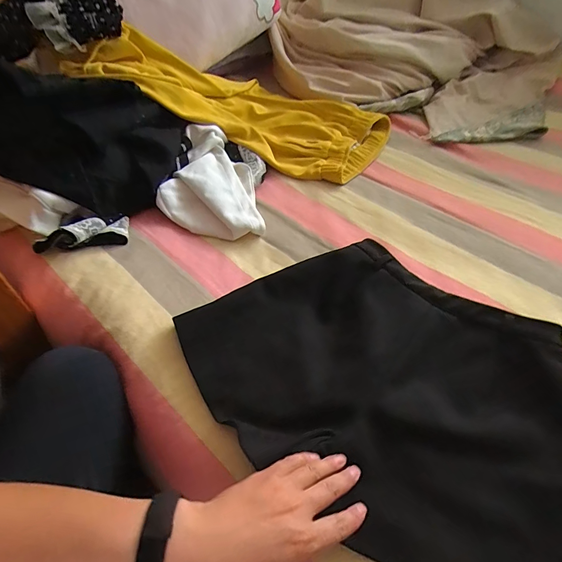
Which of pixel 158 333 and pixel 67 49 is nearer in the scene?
pixel 158 333

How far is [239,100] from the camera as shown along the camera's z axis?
0.925 metres

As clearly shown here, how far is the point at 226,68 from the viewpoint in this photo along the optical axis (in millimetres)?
1065

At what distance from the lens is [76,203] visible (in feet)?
2.111

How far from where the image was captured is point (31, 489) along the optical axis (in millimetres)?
310

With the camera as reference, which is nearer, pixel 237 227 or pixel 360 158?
pixel 237 227

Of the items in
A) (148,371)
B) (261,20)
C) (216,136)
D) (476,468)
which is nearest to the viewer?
(476,468)

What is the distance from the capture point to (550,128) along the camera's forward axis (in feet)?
3.029

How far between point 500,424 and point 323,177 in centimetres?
55.2

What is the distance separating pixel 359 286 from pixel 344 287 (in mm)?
23

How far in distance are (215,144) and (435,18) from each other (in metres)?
0.867

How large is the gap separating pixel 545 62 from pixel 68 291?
52.49 inches

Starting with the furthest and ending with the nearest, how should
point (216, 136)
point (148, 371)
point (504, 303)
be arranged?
point (216, 136)
point (504, 303)
point (148, 371)

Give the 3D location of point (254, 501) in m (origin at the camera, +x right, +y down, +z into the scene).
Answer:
(-0.023, 0.191, 0.319)

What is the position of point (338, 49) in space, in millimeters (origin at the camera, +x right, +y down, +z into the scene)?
(157, -626, 995)

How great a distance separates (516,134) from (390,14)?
1.587 feet

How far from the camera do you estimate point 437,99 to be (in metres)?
0.983

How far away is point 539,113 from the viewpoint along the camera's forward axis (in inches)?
38.71

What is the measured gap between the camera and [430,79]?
1003mm

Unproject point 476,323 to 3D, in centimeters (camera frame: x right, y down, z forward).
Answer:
(28.6, 6.2, 53.8)

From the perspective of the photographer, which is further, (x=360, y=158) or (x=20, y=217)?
(x=360, y=158)

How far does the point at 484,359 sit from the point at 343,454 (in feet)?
0.826

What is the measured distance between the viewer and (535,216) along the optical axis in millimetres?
733
